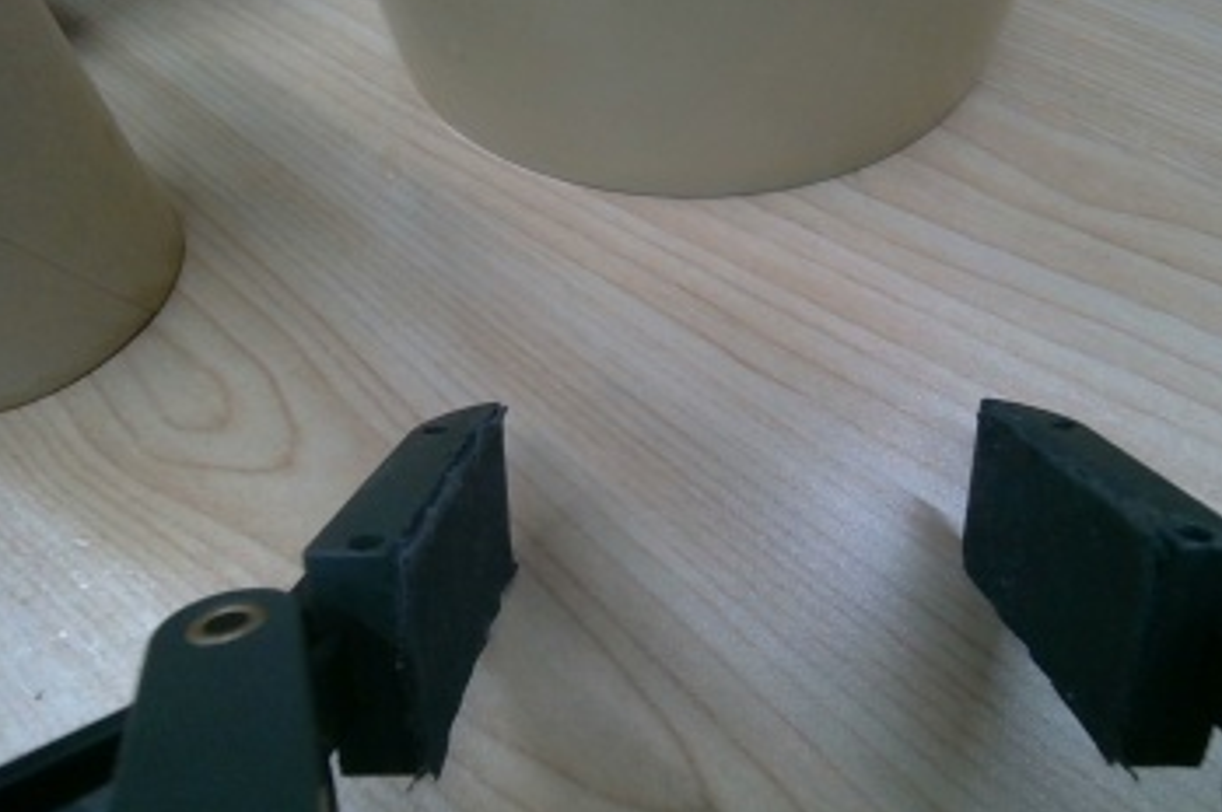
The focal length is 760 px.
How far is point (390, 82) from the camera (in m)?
0.16
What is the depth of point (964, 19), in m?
0.13
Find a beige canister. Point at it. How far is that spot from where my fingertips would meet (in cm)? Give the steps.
Where the fingertips would meet: at (734, 443), depth ≈ 11.2 cm
Beige canister: at (646, 85), depth ≈ 12.0 cm
Forward = object depth - fingertip depth = 12.0 - 11.2 = 0.8 cm
Right of the fingertips ≈ -1.3 cm
Down from the fingertips ≈ -5.6 cm
Straight-line distance = sqrt(forward^2 + right^2 + down^2) = sqrt(0.8^2 + (-1.3)^2 + (-5.6)^2) = 5.8 cm
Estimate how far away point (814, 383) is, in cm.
12.0
